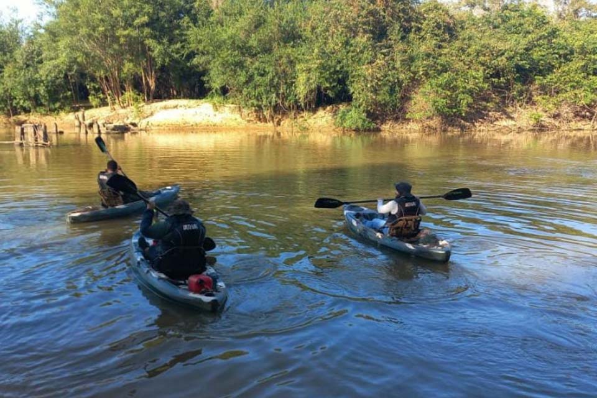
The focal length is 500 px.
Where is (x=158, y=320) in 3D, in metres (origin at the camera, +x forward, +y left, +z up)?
(5.73, 1.62, -1.41)

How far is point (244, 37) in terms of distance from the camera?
37250 millimetres

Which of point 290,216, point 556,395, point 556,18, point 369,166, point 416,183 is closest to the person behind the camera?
point 556,395

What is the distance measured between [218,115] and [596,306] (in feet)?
121

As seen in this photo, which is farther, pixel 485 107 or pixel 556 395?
pixel 485 107

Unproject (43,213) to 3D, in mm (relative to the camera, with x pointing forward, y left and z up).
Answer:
(10898, 5620, -322)

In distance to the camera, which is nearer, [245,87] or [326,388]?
[326,388]

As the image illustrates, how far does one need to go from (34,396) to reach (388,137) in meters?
30.9

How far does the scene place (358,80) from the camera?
35.6 m

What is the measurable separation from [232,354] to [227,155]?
57.5 ft

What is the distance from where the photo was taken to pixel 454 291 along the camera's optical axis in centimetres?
659

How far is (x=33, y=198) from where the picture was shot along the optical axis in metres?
12.5

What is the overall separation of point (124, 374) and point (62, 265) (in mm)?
3628

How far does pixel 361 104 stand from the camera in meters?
36.5

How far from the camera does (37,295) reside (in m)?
6.37

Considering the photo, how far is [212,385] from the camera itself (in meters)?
4.40

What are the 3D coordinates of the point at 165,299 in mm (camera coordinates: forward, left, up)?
(6176, 1664, -1253)

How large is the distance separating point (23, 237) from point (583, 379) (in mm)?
8875

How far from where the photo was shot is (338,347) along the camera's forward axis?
5078 mm

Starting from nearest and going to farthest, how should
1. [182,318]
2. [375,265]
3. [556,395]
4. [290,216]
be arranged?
[556,395] → [182,318] → [375,265] → [290,216]

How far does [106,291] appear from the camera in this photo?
259 inches

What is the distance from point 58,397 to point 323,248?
16.8ft

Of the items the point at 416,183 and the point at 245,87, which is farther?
the point at 245,87
